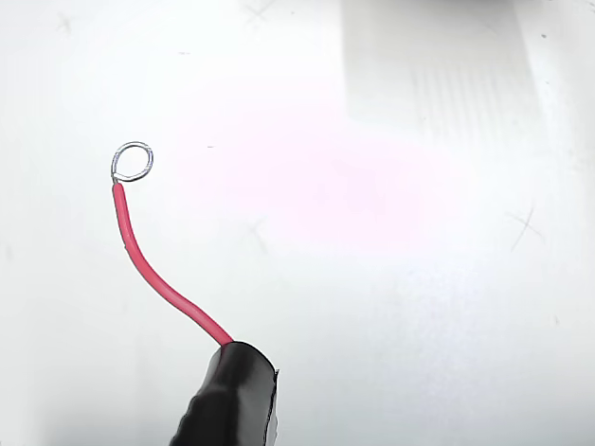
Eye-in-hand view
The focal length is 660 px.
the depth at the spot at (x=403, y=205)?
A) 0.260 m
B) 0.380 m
A
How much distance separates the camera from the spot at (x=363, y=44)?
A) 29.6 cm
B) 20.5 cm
A
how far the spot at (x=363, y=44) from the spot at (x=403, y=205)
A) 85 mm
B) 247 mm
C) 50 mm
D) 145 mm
A
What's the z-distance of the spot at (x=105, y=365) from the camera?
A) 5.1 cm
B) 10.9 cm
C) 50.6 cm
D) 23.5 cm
D
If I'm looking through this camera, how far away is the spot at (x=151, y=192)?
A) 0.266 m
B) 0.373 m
A
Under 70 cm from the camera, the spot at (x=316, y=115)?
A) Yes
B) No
A
